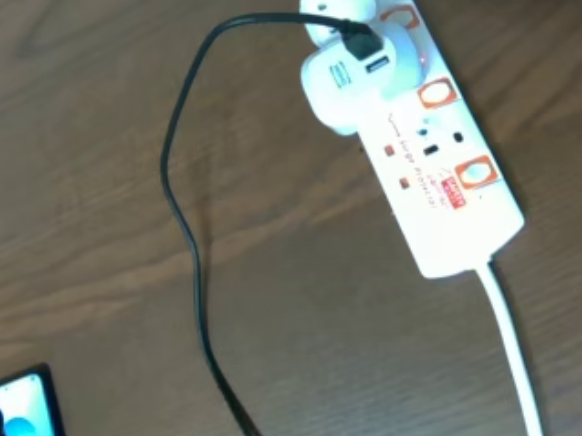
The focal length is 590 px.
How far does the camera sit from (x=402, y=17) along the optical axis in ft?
1.203

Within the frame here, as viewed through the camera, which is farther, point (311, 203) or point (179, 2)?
point (179, 2)

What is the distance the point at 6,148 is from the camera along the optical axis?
0.501 metres

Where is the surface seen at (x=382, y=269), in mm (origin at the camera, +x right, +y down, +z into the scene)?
(58, 32, 380)

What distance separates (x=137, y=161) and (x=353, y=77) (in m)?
0.196

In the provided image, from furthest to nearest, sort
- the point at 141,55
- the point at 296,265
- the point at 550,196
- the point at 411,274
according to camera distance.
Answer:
the point at 141,55
the point at 296,265
the point at 411,274
the point at 550,196

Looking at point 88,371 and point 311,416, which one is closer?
point 311,416

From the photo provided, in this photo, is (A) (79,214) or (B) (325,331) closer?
(B) (325,331)

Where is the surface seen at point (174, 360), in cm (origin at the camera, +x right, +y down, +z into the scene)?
(-8.4, 10.2, 42.4)

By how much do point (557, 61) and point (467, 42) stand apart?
54 millimetres

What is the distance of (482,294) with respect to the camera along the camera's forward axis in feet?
1.170

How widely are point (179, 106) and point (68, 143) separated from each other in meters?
0.107

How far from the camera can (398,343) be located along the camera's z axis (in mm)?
371

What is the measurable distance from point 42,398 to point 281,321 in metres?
0.202

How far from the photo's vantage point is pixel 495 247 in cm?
33.4

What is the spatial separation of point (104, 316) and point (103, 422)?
78 mm

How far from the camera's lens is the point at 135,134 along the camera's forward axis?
1.499ft

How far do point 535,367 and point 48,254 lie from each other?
364 millimetres

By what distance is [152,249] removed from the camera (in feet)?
1.444

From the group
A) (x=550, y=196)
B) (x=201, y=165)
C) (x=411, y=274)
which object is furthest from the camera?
(x=201, y=165)

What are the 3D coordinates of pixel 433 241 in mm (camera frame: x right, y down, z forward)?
(82, 14, 344)

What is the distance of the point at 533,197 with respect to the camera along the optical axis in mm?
352

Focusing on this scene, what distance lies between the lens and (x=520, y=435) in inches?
13.46
